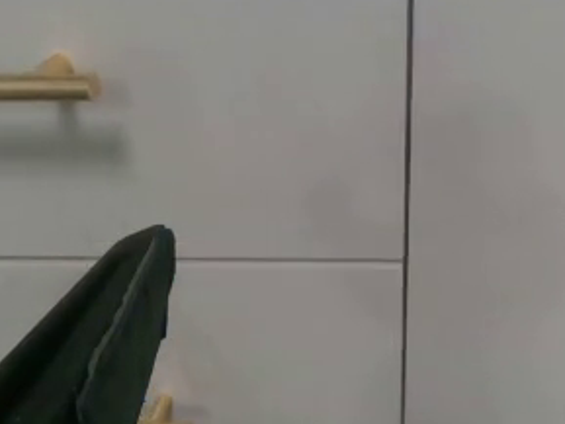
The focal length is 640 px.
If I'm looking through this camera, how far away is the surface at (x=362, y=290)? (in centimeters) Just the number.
37.1
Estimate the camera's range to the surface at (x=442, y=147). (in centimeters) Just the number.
31.0
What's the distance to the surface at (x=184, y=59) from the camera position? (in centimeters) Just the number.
29.6
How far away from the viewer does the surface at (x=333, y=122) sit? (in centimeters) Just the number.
30.8
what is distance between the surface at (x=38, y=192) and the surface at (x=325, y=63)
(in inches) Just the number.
6.5
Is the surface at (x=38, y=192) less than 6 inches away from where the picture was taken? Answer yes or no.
no
